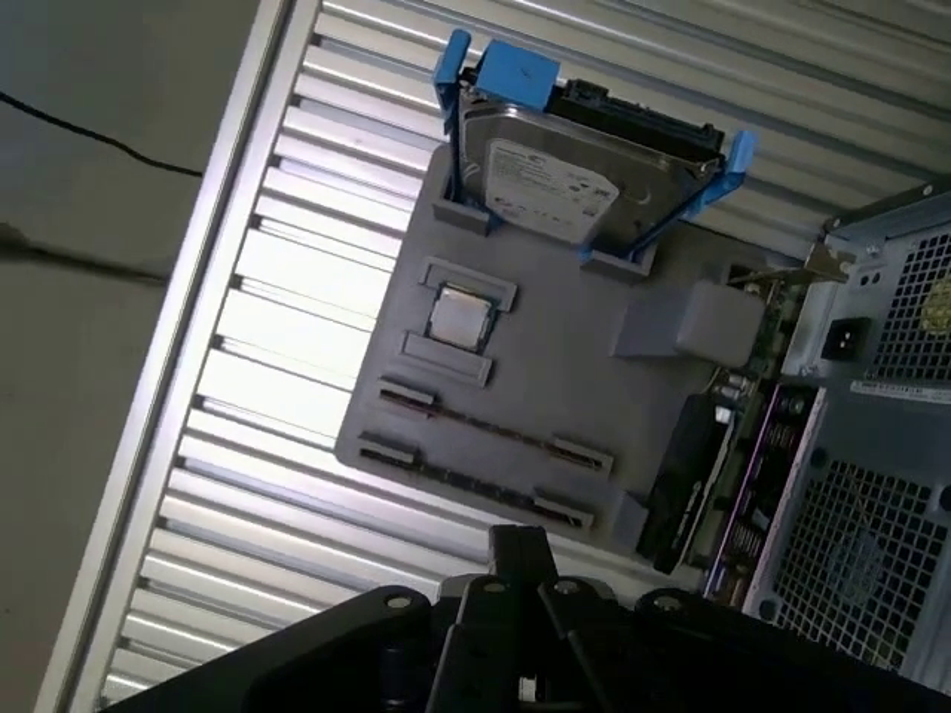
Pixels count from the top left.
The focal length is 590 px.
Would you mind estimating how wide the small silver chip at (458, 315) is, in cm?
Just about 3.4 cm.

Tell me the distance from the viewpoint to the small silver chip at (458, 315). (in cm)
I'd say 34.9 cm.

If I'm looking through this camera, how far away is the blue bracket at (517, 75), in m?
It's about 0.204 m away.

